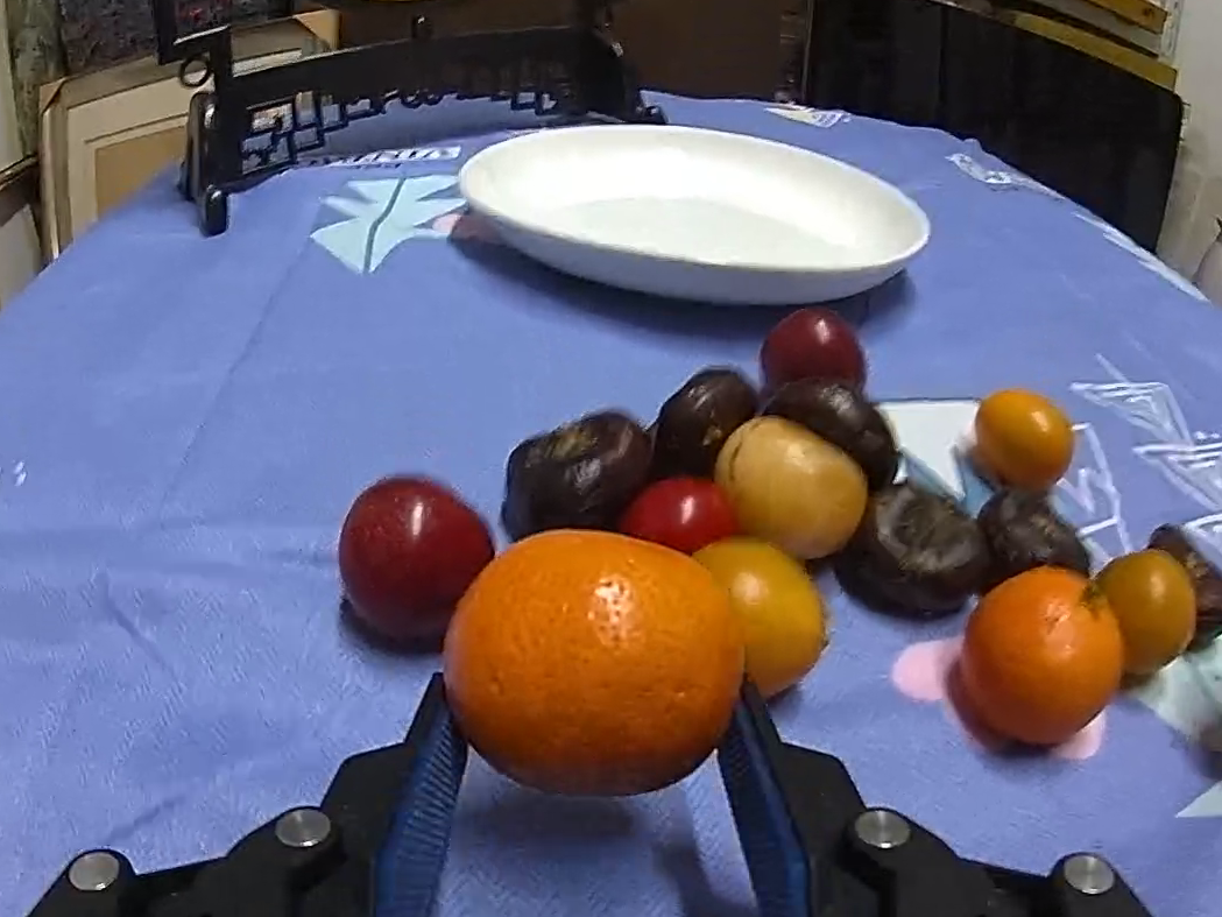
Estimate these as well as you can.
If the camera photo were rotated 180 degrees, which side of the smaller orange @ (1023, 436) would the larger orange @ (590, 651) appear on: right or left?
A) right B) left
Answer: A) right
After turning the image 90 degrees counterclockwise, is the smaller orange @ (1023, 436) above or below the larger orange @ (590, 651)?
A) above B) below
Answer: A) above
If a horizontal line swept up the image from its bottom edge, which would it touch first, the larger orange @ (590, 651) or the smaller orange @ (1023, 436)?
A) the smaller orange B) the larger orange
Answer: B) the larger orange
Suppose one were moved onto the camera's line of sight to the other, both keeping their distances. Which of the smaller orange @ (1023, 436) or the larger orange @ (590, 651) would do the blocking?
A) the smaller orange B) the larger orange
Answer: B) the larger orange
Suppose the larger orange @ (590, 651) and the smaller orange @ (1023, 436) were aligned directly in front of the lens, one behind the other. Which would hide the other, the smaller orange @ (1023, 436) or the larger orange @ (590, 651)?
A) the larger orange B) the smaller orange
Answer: A) the larger orange
